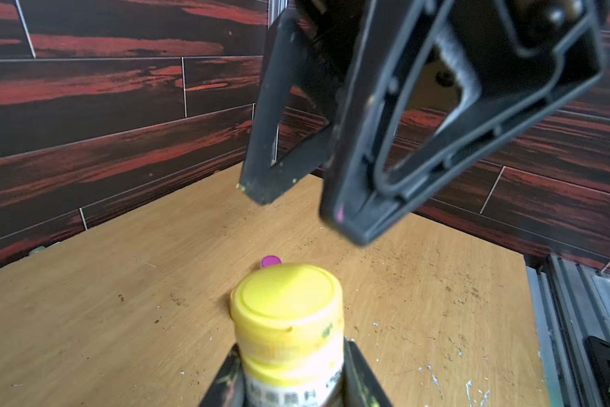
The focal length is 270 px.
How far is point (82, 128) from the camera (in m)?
0.42
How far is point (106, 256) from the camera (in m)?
0.43
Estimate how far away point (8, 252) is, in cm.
40.0
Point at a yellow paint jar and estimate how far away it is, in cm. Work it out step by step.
Location: (286, 299)
Endpoints: (240, 350), (343, 345)
Size in pixels = sqrt((343 - 240)^2 + (350 - 345)^2) = 103 px
Real size: about 2.9 cm
Depth = focal length * real size / size in pixels = 270 * 2.9 / 103 = 7.6 cm
